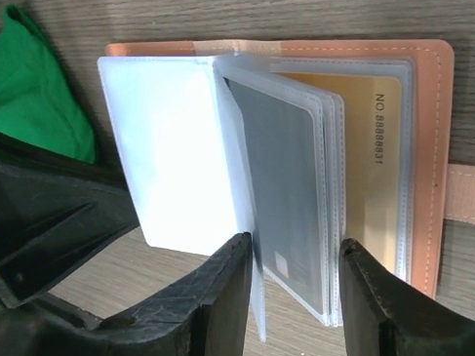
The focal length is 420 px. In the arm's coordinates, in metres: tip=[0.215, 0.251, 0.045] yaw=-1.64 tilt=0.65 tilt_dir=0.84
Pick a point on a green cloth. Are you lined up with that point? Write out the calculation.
Green cloth: at (10, 92)
Going straight down, the gripper lands at: (296, 244)
Gap right in the picture: about -0.212 m
Gap up in the picture: about 0.022 m
Picture right, in the arm's axes = (cos(yaw), sin(yaw)) = (cos(-1.64), sin(-1.64)) = (-0.069, -0.998)
Picture up, in the arm's axes = (-sin(yaw), cos(yaw)) = (0.998, -0.069)
Move = gap right * picture right + gap up * picture up = -0.212 * (-0.069, -0.998) + 0.022 * (0.998, -0.069) = (0.037, 0.210) m
New position = tip + move = (0.215, 0.251) + (0.037, 0.210) = (0.252, 0.461) m
Length of the move = sqrt(0.037^2 + 0.210^2) = 0.213 m
Lined up (within 0.02 m)? 0.213 >= 0.02, so no
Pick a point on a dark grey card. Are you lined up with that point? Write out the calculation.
Dark grey card: at (280, 132)
Going straight down, the gripper lands at: (296, 244)
Gap right in the picture: about -0.008 m
Gap up in the picture: about 0.040 m
Picture right, in the arm's axes = (cos(yaw), sin(yaw)) = (cos(-1.64), sin(-1.64)) = (-0.069, -0.998)
Picture up, in the arm's axes = (-sin(yaw), cos(yaw)) = (0.998, -0.069)
Move = gap right * picture right + gap up * picture up = -0.008 * (-0.069, -0.998) + 0.040 * (0.998, -0.069) = (0.040, 0.005) m
New position = tip + move = (0.215, 0.251) + (0.040, 0.005) = (0.255, 0.256) m
Length of the move = sqrt(0.040^2 + 0.005^2) = 0.040 m
Lined up (within 0.02 m)? 0.040 >= 0.02, so no
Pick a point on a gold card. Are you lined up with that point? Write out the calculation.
Gold card: at (372, 93)
Going straight down, the gripper lands at: (296, 244)
Gap right in the picture: about 0.015 m
Gap up in the picture: about 0.051 m
Picture right, in the arm's axes = (cos(yaw), sin(yaw)) = (cos(-1.64), sin(-1.64)) = (-0.069, -0.998)
Picture up, in the arm's axes = (-sin(yaw), cos(yaw)) = (0.998, -0.069)
Move = gap right * picture right + gap up * picture up = 0.015 * (-0.069, -0.998) + 0.051 * (0.998, -0.069) = (0.050, -0.018) m
New position = tip + move = (0.215, 0.251) + (0.050, -0.018) = (0.265, 0.233) m
Length of the move = sqrt(0.050^2 + (-0.018)^2) = 0.053 m
Lined up (within 0.02 m)? 0.053 >= 0.02, so no
